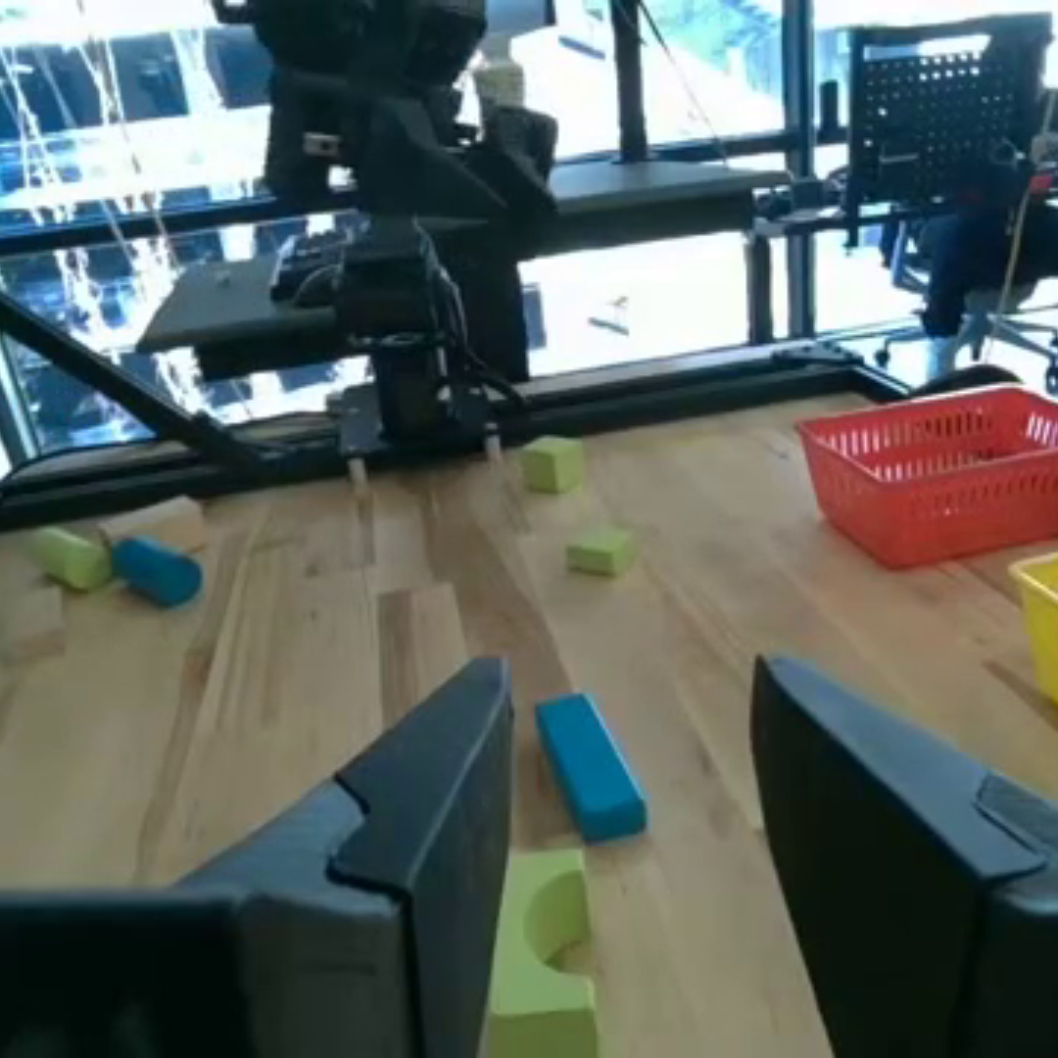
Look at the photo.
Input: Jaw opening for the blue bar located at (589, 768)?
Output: Just about 2.7 cm.
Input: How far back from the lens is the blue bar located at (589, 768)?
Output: Close to 36.1 cm.
